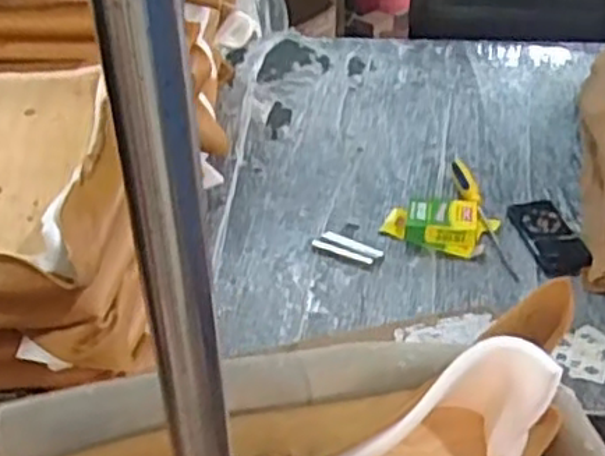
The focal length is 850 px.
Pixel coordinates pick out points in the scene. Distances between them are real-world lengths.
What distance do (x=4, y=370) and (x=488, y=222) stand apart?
0.745m

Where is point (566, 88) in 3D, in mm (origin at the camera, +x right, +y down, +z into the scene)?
(526, -278, 1673)

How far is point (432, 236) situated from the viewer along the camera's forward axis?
1.305m

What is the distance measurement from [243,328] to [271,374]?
0.537 m

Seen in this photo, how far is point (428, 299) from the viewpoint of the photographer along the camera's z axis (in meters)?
1.216

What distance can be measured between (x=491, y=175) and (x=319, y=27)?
1525 millimetres

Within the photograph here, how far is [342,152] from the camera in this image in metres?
1.538

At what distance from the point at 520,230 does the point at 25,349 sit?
75.9 cm

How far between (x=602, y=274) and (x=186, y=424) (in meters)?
1.069

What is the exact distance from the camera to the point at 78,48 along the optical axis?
130.4 centimetres

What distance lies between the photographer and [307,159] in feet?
4.980

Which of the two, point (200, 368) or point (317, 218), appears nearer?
point (200, 368)

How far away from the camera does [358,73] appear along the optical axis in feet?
5.805

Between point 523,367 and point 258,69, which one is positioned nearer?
point 523,367

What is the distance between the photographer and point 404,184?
145.7 cm

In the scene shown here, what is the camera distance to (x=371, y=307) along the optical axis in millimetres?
1206

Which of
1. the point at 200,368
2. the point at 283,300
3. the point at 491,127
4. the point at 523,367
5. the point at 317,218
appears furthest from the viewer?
the point at 491,127

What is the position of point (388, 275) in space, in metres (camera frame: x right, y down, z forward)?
(0.129, 0.072, 1.270)

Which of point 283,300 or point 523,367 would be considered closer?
point 523,367

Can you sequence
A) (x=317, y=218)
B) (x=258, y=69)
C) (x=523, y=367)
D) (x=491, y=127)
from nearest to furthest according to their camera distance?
(x=523, y=367), (x=317, y=218), (x=491, y=127), (x=258, y=69)

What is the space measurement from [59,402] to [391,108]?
1.150 m

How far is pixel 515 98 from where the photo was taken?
166.2cm

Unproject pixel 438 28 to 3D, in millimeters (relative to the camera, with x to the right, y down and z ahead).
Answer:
(302, -443, 1884)
